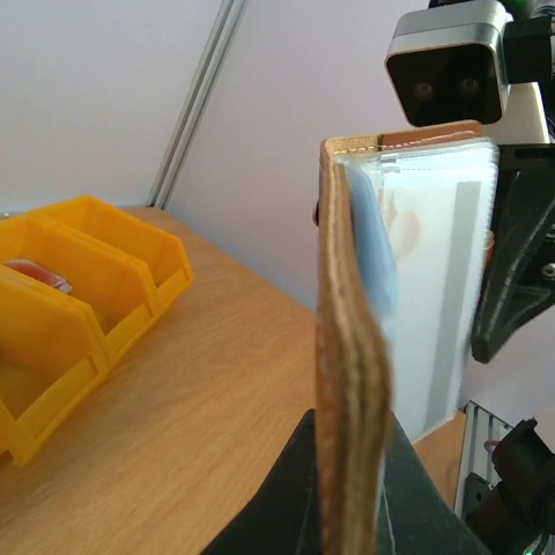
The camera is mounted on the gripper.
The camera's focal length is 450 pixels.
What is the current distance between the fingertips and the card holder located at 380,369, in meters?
0.023 m.

